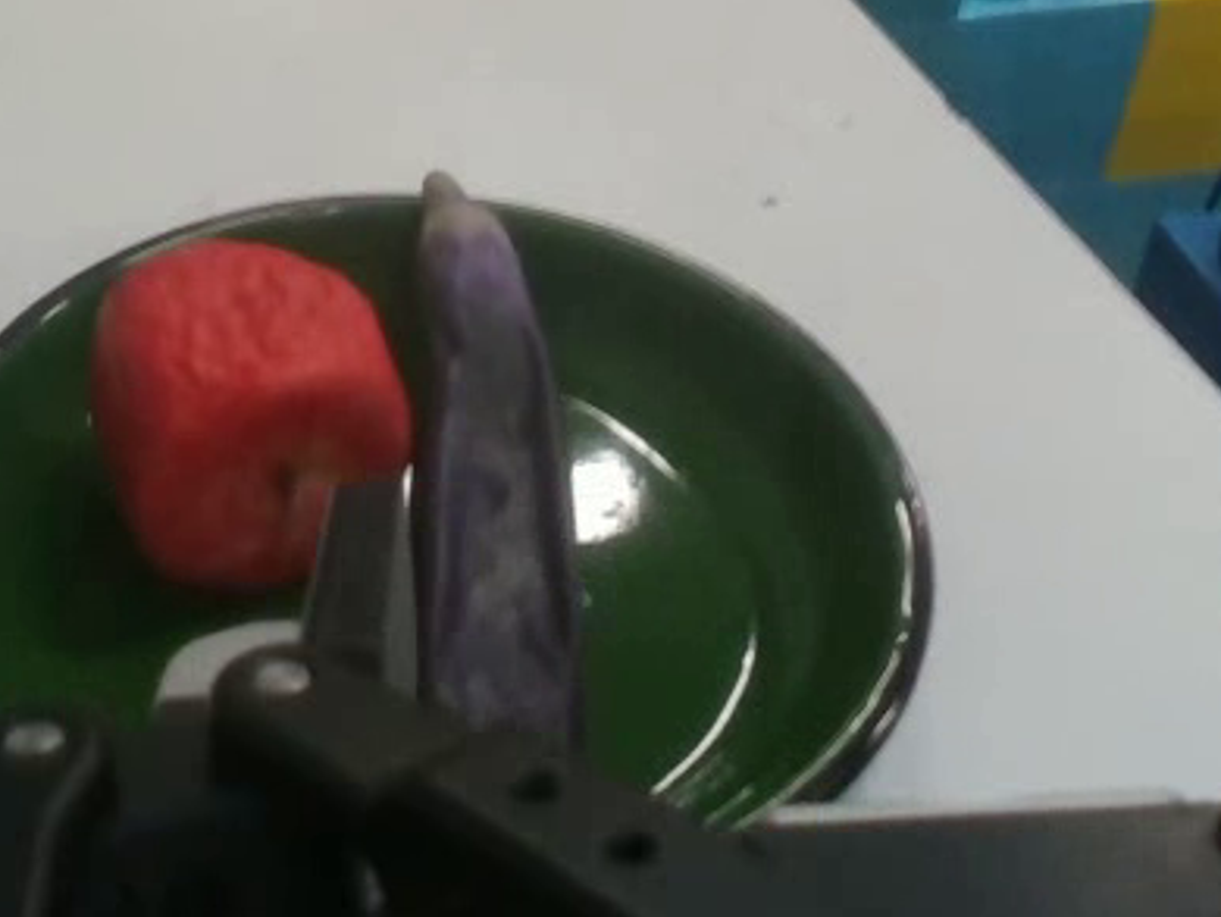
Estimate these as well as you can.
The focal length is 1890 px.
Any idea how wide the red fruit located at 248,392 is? About 6.5 cm across.
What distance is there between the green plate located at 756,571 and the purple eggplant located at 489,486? Close to 7.2 cm.
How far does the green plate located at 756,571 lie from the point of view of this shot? The green plate located at 756,571 sits about 43.9 cm away.
